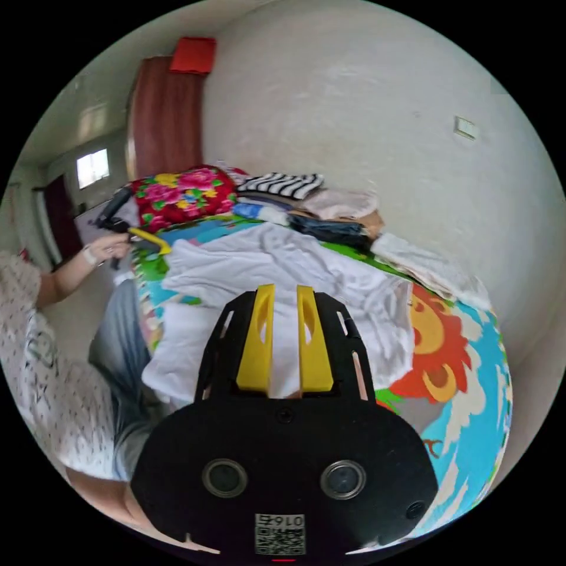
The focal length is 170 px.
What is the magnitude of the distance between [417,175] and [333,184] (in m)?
0.555

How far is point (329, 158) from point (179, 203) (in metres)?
1.054

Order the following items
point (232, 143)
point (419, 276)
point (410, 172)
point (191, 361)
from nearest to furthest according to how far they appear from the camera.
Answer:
point (191, 361) → point (419, 276) → point (410, 172) → point (232, 143)

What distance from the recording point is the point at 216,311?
0.371m

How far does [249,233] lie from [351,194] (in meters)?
0.646

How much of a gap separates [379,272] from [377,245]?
0.189m

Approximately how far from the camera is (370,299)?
411mm

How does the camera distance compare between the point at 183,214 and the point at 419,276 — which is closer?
the point at 419,276

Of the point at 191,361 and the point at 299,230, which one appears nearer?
the point at 191,361

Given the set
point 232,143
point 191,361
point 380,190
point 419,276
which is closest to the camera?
point 191,361

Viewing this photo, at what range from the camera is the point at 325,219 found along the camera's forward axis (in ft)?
2.348

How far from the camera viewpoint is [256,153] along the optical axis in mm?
1174

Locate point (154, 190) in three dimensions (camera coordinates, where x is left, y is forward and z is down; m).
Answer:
(0.937, 0.845, -0.692)

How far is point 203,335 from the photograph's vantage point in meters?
0.316

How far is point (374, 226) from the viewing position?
0.685m

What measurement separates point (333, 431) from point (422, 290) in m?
0.656

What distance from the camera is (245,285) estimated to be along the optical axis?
0.449 m

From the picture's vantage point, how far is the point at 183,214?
92.3cm

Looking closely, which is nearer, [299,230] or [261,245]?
[261,245]

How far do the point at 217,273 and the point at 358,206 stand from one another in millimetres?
708

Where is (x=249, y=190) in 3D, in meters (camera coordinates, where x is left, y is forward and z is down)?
(0.225, 0.930, -0.614)

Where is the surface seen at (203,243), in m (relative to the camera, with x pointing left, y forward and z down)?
(0.383, 0.710, -0.207)

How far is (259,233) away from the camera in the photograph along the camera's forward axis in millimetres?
788
